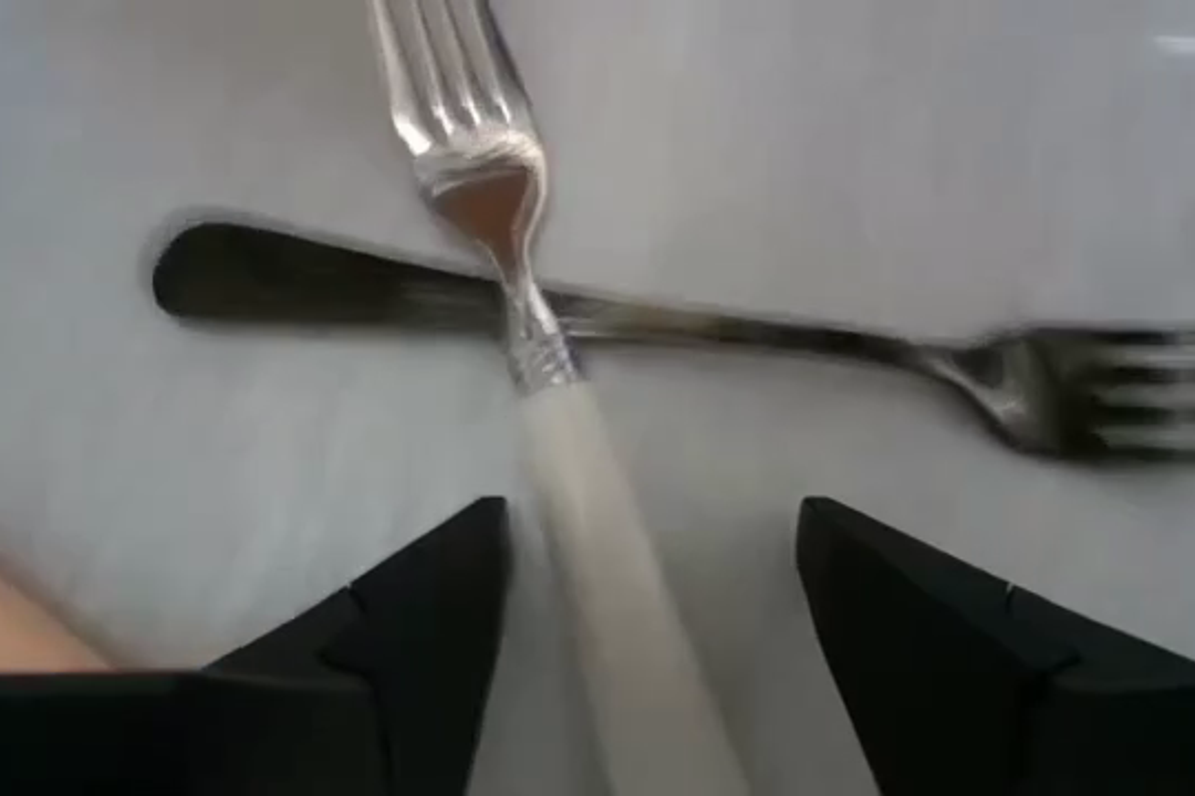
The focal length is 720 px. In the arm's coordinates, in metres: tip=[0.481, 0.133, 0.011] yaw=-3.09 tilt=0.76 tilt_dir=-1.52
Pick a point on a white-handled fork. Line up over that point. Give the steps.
White-handled fork: at (589, 520)
Where the gripper would land: (646, 541)
Offset right in the image: about -0.009 m
Offset up in the image: about 0.003 m
Image right, in the arm's axes = (cos(yaw), sin(yaw)) = (cos(-3.09), sin(-3.09)) = (-0.999, -0.052)
Image up, in the arm's axes = (-sin(yaw), cos(yaw)) = (0.052, -0.999)
Move = offset right * image right + offset up * image up = -0.009 * (-0.999, -0.052) + 0.003 * (0.052, -0.999) = (0.009, -0.003) m
Target = tip + move = (0.481, 0.133) + (0.009, -0.003) = (0.490, 0.130) m
Distance to move = sqrt(0.009^2 + (-0.003)^2) = 0.009 m
Lined up already (within 0.02 m)? 0.009 < 0.02, so yes
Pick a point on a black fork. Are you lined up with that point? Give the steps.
Black fork: at (313, 279)
Where the gripper would land: (646, 541)
Offset right in the image: about -0.058 m
Offset up in the image: about 0.045 m
Image right, in the arm's axes = (cos(yaw), sin(yaw)) = (cos(-3.09), sin(-3.09)) = (-0.999, -0.052)
Image up, in the arm's axes = (-sin(yaw), cos(yaw)) = (0.052, -0.999)
Move = offset right * image right + offset up * image up = -0.058 * (-0.999, -0.052) + 0.045 * (0.052, -0.999) = (0.060, -0.042) m
Target = tip + move = (0.481, 0.133) + (0.060, -0.042) = (0.541, 0.091) m
Distance to move = sqrt(0.060^2 + (-0.042)^2) = 0.073 m
Lined up (within 0.02 m)? 0.073 >= 0.02, so no
